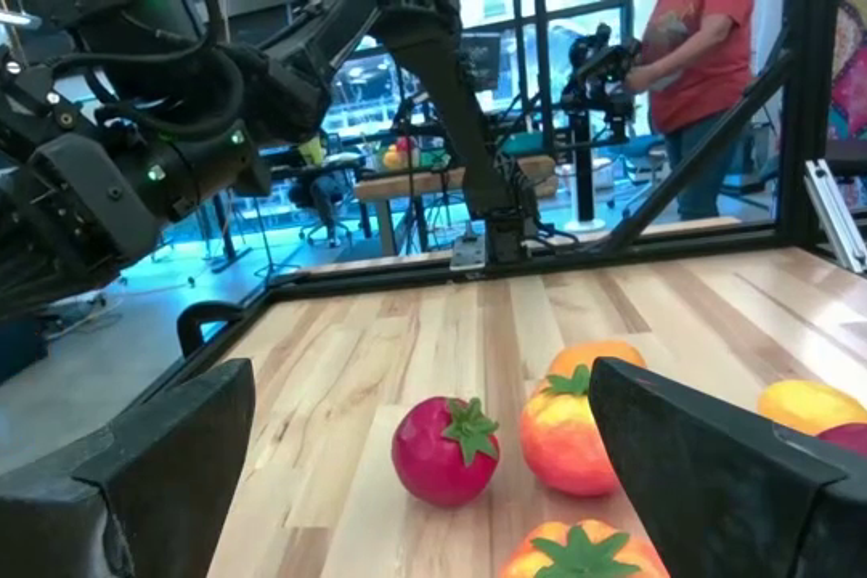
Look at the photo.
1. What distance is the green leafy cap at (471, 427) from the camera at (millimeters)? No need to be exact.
323
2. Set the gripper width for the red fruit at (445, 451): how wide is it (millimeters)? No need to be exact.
66
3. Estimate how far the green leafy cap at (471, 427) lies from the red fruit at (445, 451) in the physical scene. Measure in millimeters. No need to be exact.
24
